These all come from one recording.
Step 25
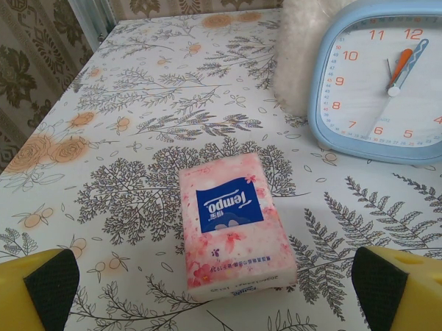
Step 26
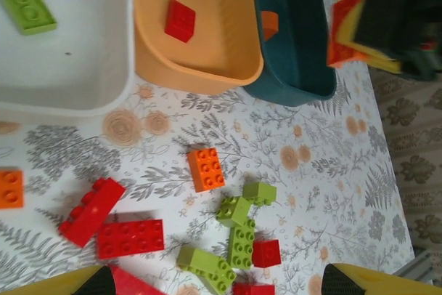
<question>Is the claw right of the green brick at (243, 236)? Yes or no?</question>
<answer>no</answer>
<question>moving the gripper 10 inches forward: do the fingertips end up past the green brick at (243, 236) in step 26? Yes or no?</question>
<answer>yes</answer>
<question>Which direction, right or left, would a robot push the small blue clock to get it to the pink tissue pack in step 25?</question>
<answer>left</answer>
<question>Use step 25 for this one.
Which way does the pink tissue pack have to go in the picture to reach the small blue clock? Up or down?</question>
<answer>up</answer>
